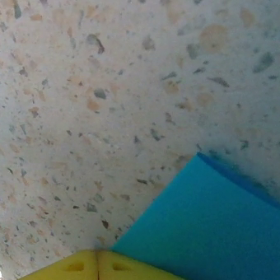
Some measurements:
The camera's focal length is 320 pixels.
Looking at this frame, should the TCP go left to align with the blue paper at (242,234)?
nope
